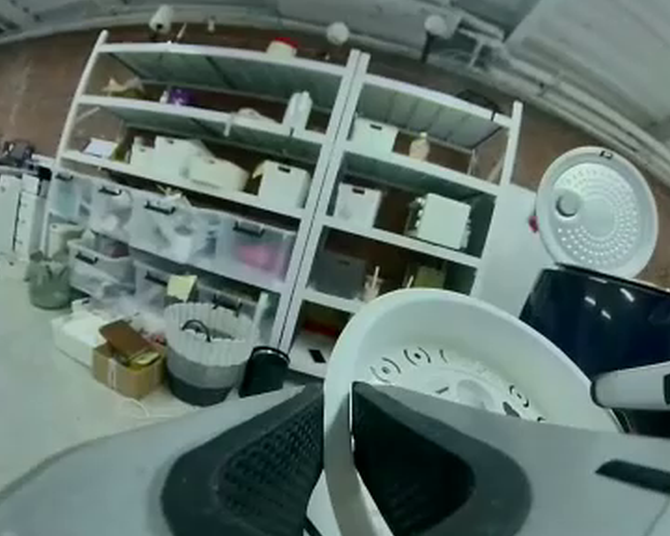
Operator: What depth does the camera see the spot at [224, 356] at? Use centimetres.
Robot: Close to 111.6 centimetres.
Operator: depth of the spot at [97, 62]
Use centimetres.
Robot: Somewhere near 145.5 centimetres.
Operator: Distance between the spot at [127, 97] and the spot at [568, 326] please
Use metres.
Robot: Around 2.470 metres.
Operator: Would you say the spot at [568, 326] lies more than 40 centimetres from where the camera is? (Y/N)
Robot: N
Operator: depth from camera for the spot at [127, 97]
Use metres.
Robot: Approximately 1.501 metres.
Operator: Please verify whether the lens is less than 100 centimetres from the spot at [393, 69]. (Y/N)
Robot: N
